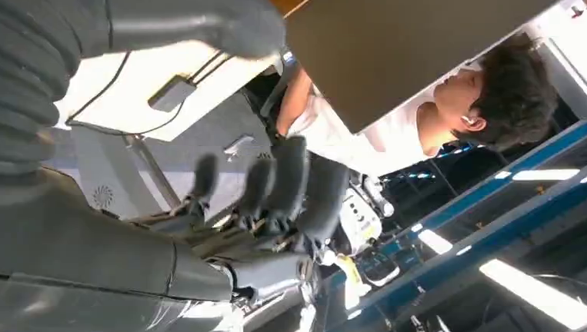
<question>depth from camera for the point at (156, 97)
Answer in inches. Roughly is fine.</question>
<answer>The z-distance from the camera to the point at (156, 97) is 20 in.</answer>
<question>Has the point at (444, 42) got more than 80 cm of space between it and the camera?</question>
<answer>no</answer>
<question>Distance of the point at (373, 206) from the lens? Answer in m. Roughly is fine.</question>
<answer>The camera is separated from the point at (373, 206) by 2.18 m.</answer>
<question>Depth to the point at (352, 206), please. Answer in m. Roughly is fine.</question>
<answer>The point at (352, 206) has a depth from the camera of 2.10 m.</answer>
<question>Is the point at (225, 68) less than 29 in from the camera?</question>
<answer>yes</answer>
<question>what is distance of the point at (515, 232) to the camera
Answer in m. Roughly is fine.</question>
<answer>Relative to the camera, the point at (515, 232) sits at a depth of 3.11 m.</answer>
